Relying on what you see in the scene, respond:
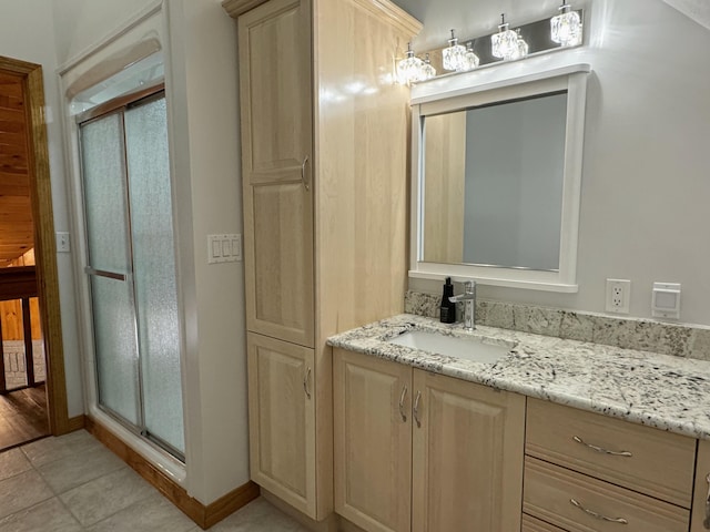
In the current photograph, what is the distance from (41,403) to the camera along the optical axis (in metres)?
2.97

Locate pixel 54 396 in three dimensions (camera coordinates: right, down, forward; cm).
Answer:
(-181, 79, 254)

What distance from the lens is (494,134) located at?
176 cm

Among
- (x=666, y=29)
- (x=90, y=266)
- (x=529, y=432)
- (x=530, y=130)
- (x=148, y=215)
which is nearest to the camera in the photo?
(x=529, y=432)

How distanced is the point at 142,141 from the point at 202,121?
55 cm

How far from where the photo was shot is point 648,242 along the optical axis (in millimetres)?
1437

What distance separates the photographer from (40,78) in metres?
2.38

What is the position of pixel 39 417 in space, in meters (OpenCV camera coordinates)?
(-2.08, 1.00, 2.78)

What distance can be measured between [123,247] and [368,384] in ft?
5.05

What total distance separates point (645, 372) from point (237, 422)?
61.2 inches

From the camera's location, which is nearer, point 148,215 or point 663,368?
point 663,368

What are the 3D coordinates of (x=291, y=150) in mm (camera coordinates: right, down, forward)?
(-240, -436, 1582)

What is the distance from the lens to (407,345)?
1766mm

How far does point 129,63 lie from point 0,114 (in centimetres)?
169

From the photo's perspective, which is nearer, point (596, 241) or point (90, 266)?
point (596, 241)

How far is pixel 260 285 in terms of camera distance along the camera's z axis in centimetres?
177

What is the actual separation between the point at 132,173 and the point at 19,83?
43.2 inches

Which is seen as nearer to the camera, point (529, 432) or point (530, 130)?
point (529, 432)

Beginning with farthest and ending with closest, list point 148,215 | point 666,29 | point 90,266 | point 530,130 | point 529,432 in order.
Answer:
point 90,266, point 148,215, point 530,130, point 666,29, point 529,432

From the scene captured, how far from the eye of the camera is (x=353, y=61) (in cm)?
162

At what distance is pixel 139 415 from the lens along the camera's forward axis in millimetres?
2262

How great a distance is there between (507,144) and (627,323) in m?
0.81

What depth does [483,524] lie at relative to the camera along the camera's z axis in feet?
4.17
